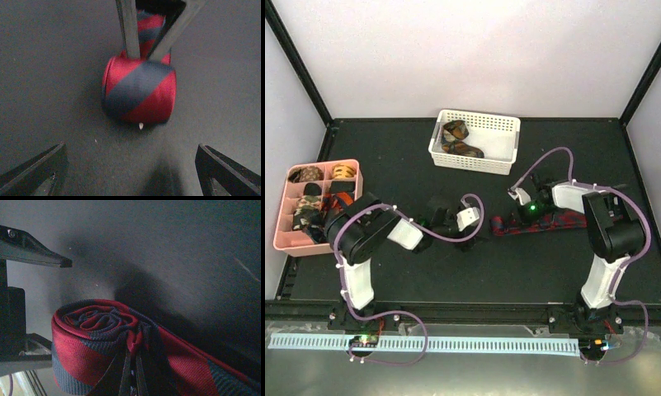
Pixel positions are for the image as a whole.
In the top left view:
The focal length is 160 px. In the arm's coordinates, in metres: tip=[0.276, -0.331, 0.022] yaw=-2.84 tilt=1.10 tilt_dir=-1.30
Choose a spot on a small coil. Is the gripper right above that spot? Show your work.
Small coil: pixel (138, 96)
Going straight down, the gripper lands at: (130, 166)
Offset right in the image ≈ 0.003 m
Offset up in the image ≈ 0.034 m
Image right, in the arm's axes = (cos(yaw), sin(yaw)) = (cos(-2.84), sin(-2.84)) = (-0.955, -0.297)
Image up, in the arm's axes = (-sin(yaw), cos(yaw)) = (0.297, -0.955)
Move = offset right × image right + offset up × image up = 0.003 × (-0.955, -0.297) + 0.034 × (0.297, -0.955) = (0.007, -0.033) m
Target = tip + move = (0.276, -0.331) + (0.007, -0.033) = (0.283, -0.364) m
Length of the move = √(0.007² + (-0.033)²) = 0.034 m
Lined up (within 0.02 m)? 0.034 ≥ 0.02, so no
